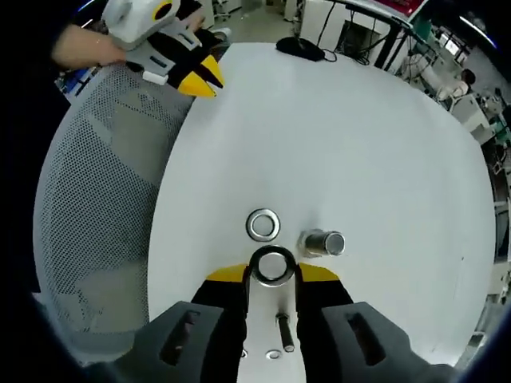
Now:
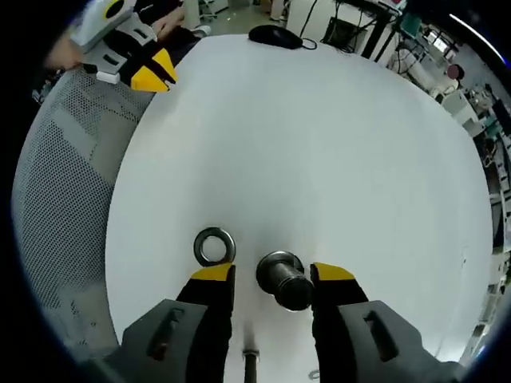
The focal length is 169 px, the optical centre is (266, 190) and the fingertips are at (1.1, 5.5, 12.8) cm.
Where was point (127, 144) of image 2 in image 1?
[169, 141]
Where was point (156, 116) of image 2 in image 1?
[200, 118]
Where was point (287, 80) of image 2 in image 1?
[313, 92]
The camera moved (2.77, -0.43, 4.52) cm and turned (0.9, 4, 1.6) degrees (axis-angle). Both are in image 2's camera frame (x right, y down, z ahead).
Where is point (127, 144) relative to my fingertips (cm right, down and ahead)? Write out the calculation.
Same point in image 1: (169, 141)
Lens distortion: too large to triangulate
Estimated depth ≈ 17.0 cm
Right of the camera ≈ -19.5 cm
Down from the camera ≈ -6.6 cm
From the fingertips = (right, down, depth) - fingertips = (-19.5, -6.6, 17.0) - (1.1, 5.5, 12.8) = (-20.6, -12.1, 4.2) cm
Between the fingers? no
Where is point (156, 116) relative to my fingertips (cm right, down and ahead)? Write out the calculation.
Same point in image 1: (200, 118)
Lens distortion: too large to triangulate
Estimated depth ≈ 17.1 cm
Right of the camera ≈ -14.5 cm
Down from the camera ≈ -9.8 cm
From the fingertips = (right, down, depth) - fingertips = (-14.5, -9.8, 17.1) - (1.1, 5.5, 12.8) = (-15.6, -15.3, 4.3) cm
Between the fingers? no
